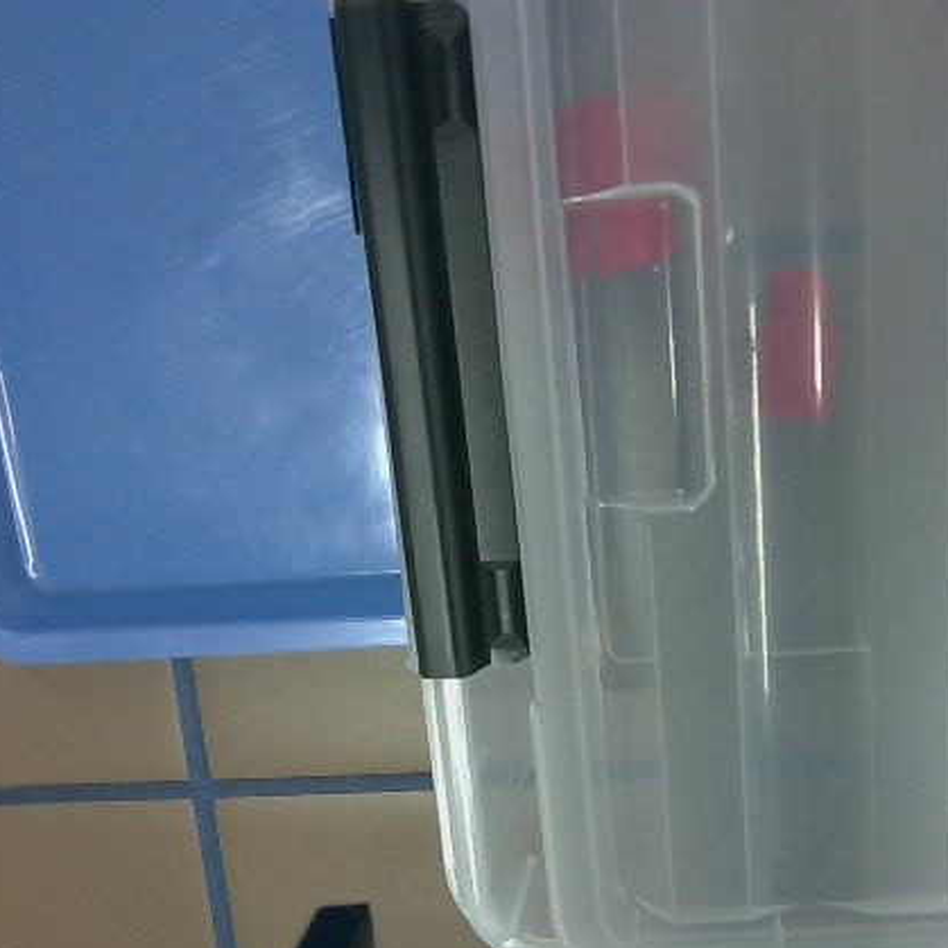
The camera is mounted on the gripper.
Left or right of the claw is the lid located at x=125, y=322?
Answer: left
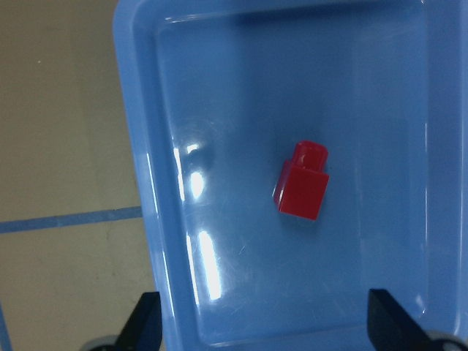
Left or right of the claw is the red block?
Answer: right
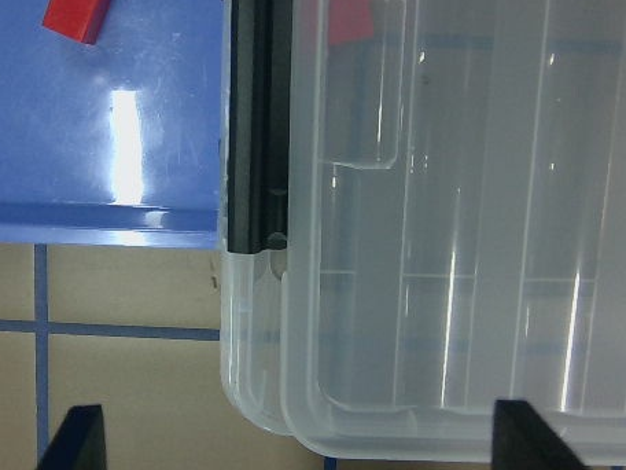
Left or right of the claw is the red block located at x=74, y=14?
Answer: left
